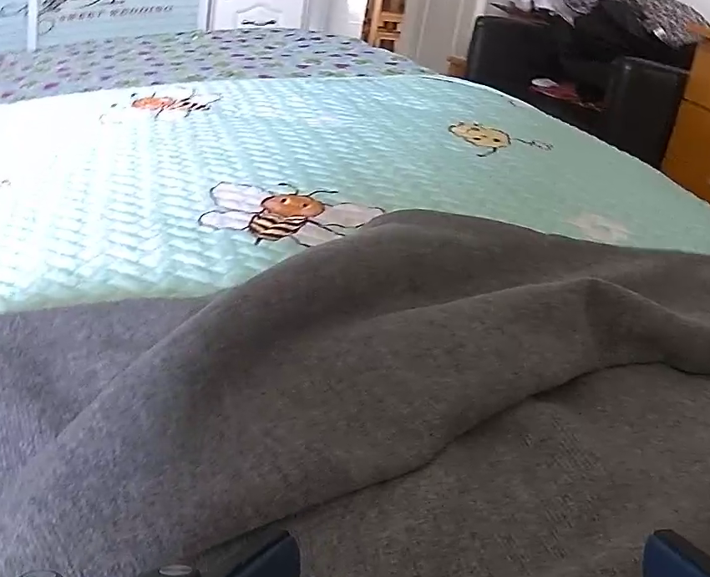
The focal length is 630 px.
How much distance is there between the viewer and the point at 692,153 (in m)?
1.228

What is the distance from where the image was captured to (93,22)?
210.4 centimetres

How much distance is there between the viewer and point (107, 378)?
23.6 cm

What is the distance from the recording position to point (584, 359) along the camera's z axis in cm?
27.5

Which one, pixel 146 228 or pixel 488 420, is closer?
pixel 488 420

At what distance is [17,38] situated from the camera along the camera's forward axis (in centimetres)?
201.0

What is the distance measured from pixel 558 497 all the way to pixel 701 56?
131.8 cm

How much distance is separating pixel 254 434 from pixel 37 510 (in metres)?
0.080

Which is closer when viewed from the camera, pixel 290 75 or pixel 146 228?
pixel 146 228

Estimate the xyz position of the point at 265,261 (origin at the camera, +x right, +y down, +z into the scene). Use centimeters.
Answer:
(-5.6, -1.7, 39.0)

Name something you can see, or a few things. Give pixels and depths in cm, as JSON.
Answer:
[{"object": "grey knitted fleece garment", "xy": [332, 398], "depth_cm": 22.8}, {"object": "mint quilted bedspread", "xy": [48, 215], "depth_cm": 44.3}]

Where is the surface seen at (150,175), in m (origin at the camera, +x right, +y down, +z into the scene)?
(-0.180, -0.101, 0.521)

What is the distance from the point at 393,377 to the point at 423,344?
21 mm

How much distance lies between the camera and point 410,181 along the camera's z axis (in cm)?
54.2

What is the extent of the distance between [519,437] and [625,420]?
0.056 m

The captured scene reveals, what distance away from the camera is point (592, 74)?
160.2 cm

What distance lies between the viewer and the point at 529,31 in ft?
5.626

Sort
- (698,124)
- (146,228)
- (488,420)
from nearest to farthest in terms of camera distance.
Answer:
(488,420), (146,228), (698,124)
